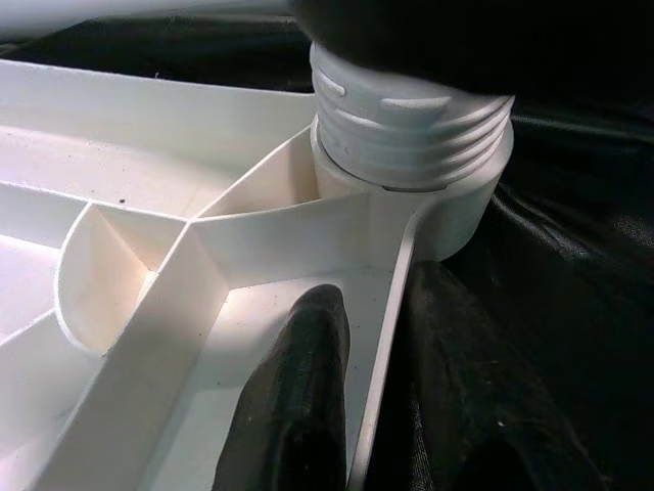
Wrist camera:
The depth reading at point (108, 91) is 16.5 centimetres.
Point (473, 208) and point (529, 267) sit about 3.1 centimetres from each other.
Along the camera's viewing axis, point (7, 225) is 15.9 centimetres out.
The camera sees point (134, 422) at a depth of 10.3 centimetres.
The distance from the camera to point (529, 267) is 12.2 centimetres.
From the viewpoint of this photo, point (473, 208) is 10.7 centimetres away.
